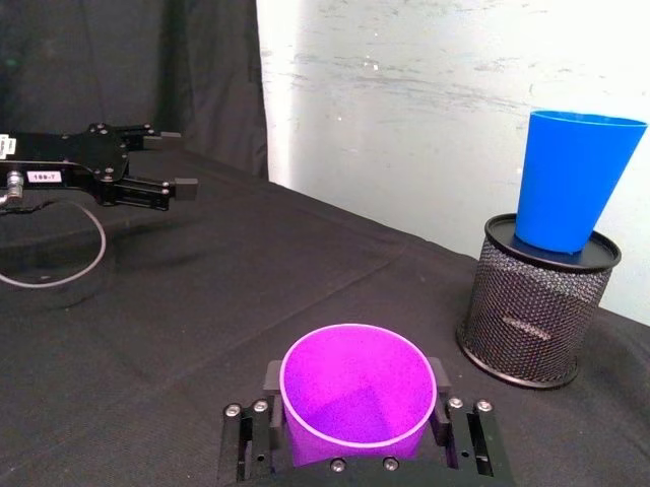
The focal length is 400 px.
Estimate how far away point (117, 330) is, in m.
0.31
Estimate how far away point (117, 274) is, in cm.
38.0
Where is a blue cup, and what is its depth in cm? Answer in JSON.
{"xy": [579, 152], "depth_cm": 22.5}
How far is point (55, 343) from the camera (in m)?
0.29
